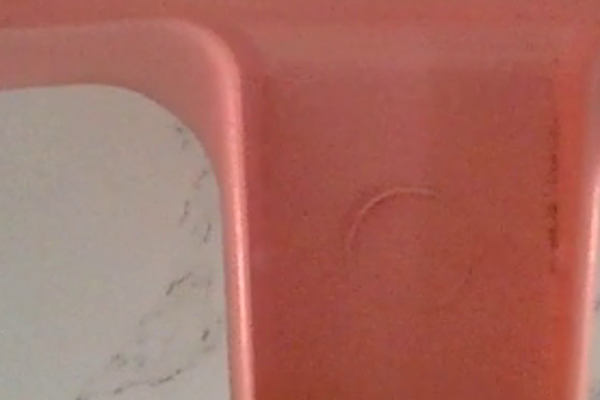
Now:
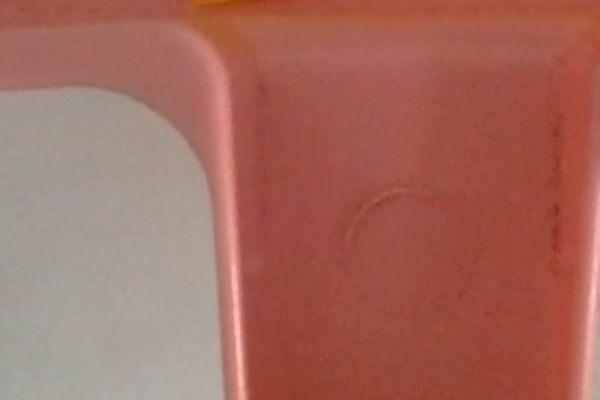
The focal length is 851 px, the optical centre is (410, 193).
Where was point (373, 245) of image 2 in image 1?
moved
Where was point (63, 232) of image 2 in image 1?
out of view
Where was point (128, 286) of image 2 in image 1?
out of view
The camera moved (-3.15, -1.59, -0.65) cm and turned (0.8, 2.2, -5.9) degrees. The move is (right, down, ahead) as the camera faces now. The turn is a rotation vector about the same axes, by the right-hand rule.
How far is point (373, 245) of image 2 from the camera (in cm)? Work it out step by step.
Match in image 1: it moved, so can't triangulate
Estimated depth ≈ 6.1 cm
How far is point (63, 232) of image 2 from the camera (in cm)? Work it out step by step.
Match in image 1: out of view, so can't triangulate
Estimated depth ≈ 12.2 cm
